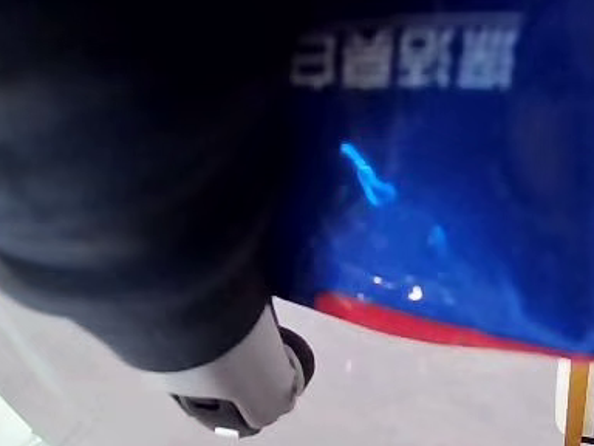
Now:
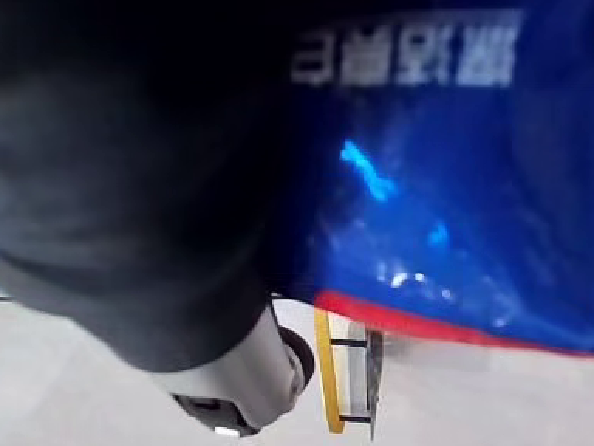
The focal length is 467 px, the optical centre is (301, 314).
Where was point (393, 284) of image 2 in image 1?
moved
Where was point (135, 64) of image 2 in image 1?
on the gripper
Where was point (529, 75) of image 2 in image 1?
on the gripper
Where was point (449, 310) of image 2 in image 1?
on the gripper
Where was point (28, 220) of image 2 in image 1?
on the gripper
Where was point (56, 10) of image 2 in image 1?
on the gripper
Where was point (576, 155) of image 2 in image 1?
on the gripper
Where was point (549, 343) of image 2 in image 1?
on the gripper
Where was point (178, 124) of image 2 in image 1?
on the gripper
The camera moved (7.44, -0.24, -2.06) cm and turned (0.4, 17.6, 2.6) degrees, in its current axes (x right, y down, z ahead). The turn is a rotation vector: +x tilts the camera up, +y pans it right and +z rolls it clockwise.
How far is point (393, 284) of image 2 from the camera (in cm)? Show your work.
Same point in image 1: it moved, so can't triangulate
Depth by eye ≈ 7.7 cm
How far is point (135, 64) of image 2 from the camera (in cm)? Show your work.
Same point in image 1: it moves with the camera, so can't triangulate
Depth by eye ≈ 4.8 cm
